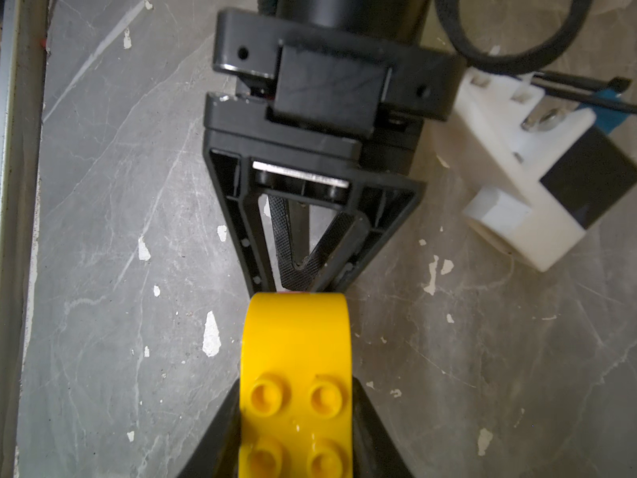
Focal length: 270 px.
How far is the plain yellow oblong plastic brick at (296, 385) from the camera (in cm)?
7.3
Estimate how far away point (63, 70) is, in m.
0.18
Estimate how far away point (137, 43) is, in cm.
18.0
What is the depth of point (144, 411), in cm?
17.0
